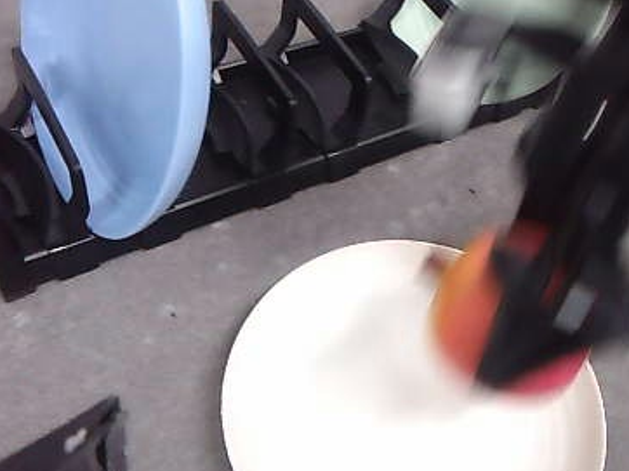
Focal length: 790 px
Question: Depth to pixel column 416, row 256, please. In centimeters, please. Spell it out.
Answer: forty-eight centimetres

Question: Tell which is farther away: pixel column 33, row 419 or pixel column 542, row 311.
Answer: pixel column 33, row 419

Question: How far does pixel column 28, row 282 lie from the point of view of this shot? In centimeters, please. Spell it out.
Answer: forty-six centimetres

Question: In this picture, how far from the camera is pixel column 68, row 430? In centimeters, please. Spell it out.
Answer: twelve centimetres

Question: More than 20 centimetres between the camera and pixel column 416, row 411? (Y/N)
Answer: Y

Question: What is the distance between the camera and pixel column 348, row 336? In centimeters, please. Spell it out.
Answer: forty-six centimetres

